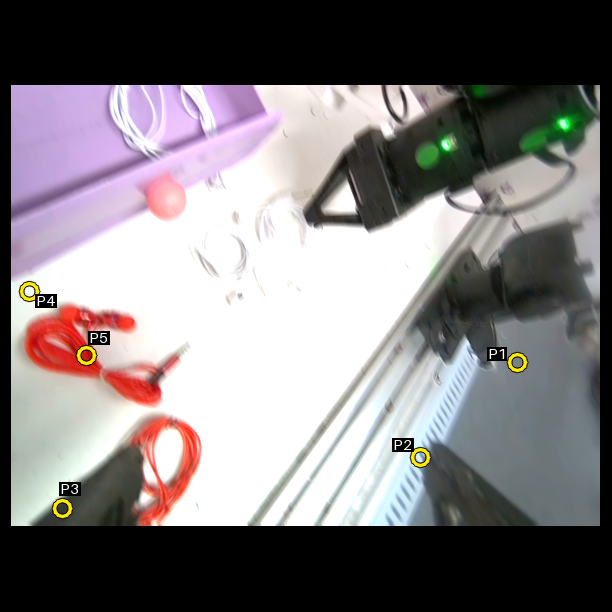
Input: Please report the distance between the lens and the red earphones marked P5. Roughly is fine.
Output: 193 millimetres.
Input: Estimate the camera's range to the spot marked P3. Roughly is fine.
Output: 64 millimetres.
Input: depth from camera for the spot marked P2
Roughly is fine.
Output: 350 millimetres.
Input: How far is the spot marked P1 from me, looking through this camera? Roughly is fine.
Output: 508 millimetres.
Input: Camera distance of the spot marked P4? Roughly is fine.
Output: 191 millimetres.
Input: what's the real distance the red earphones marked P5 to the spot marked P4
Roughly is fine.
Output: 60 millimetres.
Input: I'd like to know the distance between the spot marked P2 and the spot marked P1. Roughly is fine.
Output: 278 millimetres.
